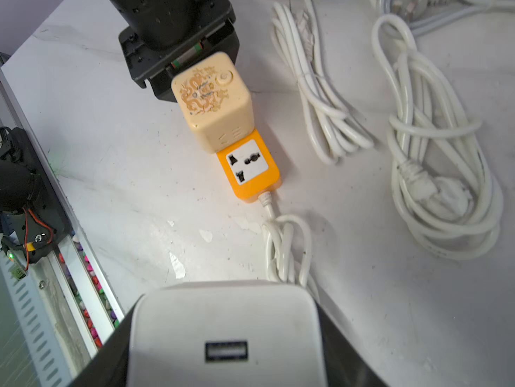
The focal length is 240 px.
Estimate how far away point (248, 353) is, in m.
0.061
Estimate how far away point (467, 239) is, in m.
0.201
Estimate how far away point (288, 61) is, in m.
0.272
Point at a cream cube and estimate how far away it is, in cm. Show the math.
Location: (213, 100)
Opposite edges: (186, 120), (245, 86)
Span in the image = √((245 - 186)² + (120 - 86)²) = 68 px
True span ≈ 5.8 cm
Depth = focal length · true span / span in the image = 240 · 5.8 / 68 = 20.5 cm
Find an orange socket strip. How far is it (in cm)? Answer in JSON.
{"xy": [249, 169], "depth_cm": 23.0}
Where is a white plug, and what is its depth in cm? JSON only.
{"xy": [452, 199], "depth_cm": 18.3}
